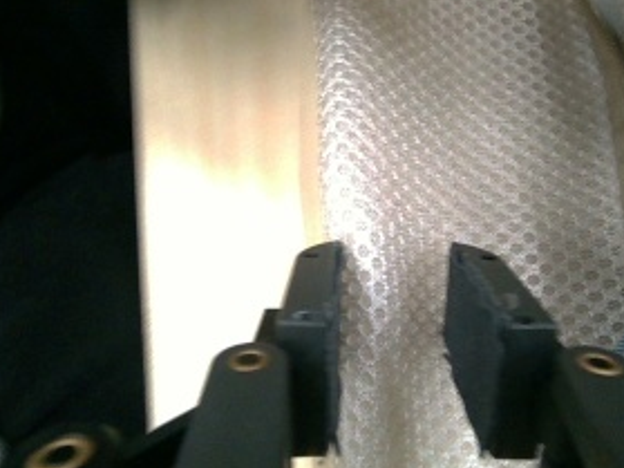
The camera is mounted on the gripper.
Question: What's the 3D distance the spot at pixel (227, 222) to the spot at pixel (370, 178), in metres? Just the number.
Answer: 0.037

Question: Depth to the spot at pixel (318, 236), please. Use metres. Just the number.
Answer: 0.108

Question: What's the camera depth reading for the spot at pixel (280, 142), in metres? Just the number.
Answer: 0.126

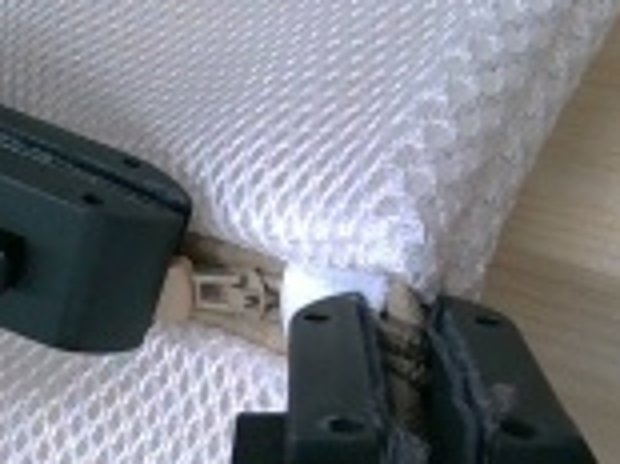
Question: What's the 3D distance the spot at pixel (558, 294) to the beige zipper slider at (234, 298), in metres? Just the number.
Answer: 0.052

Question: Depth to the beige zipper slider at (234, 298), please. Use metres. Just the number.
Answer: 0.138

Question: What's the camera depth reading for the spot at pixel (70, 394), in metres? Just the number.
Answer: 0.155

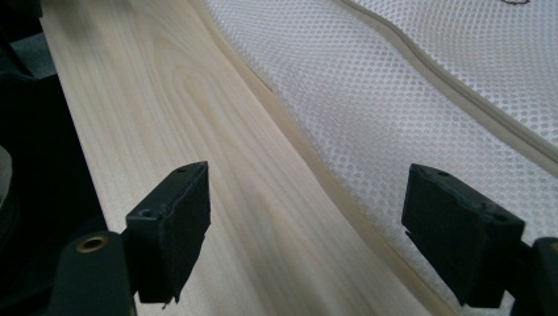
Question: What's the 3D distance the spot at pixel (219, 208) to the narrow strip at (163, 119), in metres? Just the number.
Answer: 0.068

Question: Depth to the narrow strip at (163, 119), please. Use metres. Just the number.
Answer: 0.167

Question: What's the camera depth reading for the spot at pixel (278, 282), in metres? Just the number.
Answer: 0.118

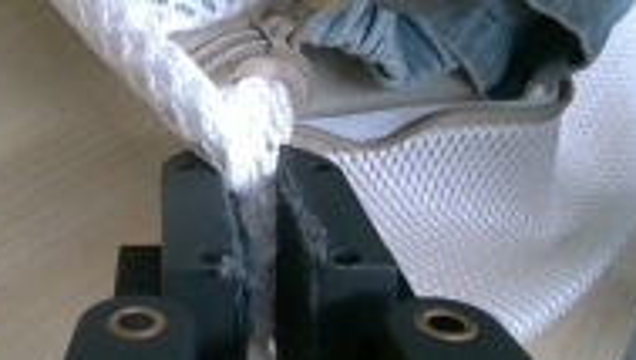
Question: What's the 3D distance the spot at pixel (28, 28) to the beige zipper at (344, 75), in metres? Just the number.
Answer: 0.087

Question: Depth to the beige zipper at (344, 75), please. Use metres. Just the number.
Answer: 0.208

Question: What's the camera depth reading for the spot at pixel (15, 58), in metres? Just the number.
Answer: 0.159

